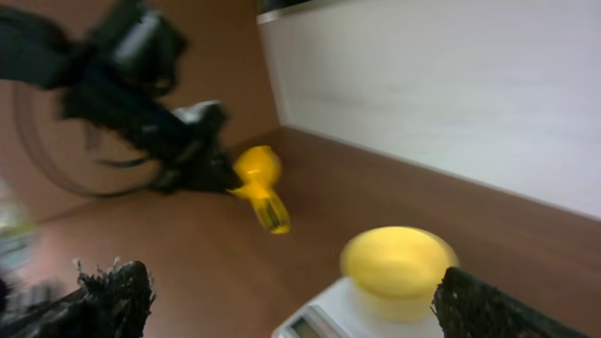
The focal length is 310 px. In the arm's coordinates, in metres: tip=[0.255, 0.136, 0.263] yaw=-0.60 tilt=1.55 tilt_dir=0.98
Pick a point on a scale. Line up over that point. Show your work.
Scale: pixel (332, 317)
Spot straight below the gripper: below the image
Gap right in the image ~ -0.003 m
Gap up in the image ~ 0.181 m
Image right, in the arm's axes = (cos(yaw), sin(yaw)) = (cos(-0.60), sin(-0.60)) = (0.825, -0.565)
Image up, in the arm's axes = (-sin(yaw), cos(yaw)) = (0.565, 0.825)
Move = gap right * image right + gap up * image up = -0.003 * (0.825, -0.565) + 0.181 * (0.565, 0.825) = (0.100, 0.151) m
Target = tip + move = (0.255, 0.136) + (0.100, 0.151) = (0.355, 0.287) m
Distance to move = sqrt(0.100**2 + 0.151**2) = 0.181 m
Lined up before the move (within 0.02 m)? 0.181 >= 0.02, so no
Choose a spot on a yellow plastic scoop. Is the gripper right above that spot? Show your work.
Yellow plastic scoop: pixel (257, 163)
Spot straight below the gripper: below the image
Gap right in the image ~ -0.063 m
Gap up in the image ~ 0.256 m
Image right, in the arm's axes = (cos(yaw), sin(yaw)) = (cos(-0.60), sin(-0.60)) = (0.825, -0.565)
Image up, in the arm's axes = (-sin(yaw), cos(yaw)) = (0.565, 0.825)
Move = gap right * image right + gap up * image up = -0.063 * (0.825, -0.565) + 0.256 * (0.565, 0.825) = (0.093, 0.247) m
Target = tip + move = (0.255, 0.136) + (0.093, 0.247) = (0.348, 0.383) m
Distance to move = sqrt(0.093**2 + 0.247**2) = 0.264 m
Lined up (within 0.02 m)? 0.264 >= 0.02, so no
